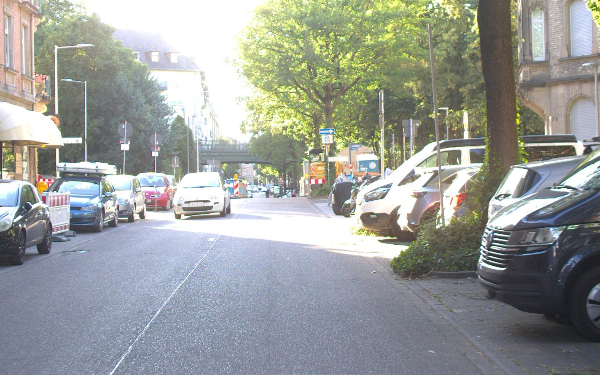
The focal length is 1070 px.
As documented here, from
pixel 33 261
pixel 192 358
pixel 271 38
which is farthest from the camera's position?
pixel 271 38

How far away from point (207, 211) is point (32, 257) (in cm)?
1583

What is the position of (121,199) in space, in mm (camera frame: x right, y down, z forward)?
(-4925, 444, 29937)

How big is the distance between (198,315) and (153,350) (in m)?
2.09

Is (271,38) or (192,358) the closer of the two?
(192,358)

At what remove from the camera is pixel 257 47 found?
5222cm

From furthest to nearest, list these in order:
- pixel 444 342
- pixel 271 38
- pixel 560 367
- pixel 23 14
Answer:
pixel 271 38 > pixel 23 14 > pixel 444 342 > pixel 560 367

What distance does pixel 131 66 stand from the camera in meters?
72.4

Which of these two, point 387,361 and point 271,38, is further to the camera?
point 271,38

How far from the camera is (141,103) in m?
73.1

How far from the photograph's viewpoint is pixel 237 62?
179 feet

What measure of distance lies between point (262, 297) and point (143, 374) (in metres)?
4.78

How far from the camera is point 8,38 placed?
37.8 metres

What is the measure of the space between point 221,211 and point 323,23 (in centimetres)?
1883

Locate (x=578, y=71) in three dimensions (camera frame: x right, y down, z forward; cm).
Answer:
(1049, -418, 4006)

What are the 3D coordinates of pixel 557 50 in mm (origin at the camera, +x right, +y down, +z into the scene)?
(9945, -5058, 40981)

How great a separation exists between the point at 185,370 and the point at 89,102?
211 feet

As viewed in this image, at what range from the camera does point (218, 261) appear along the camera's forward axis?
18.0 metres

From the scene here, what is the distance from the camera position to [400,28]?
56542mm

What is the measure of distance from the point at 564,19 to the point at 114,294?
100ft

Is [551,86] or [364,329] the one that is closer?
[364,329]

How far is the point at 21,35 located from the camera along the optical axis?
131ft

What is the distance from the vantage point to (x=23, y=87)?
39.4m
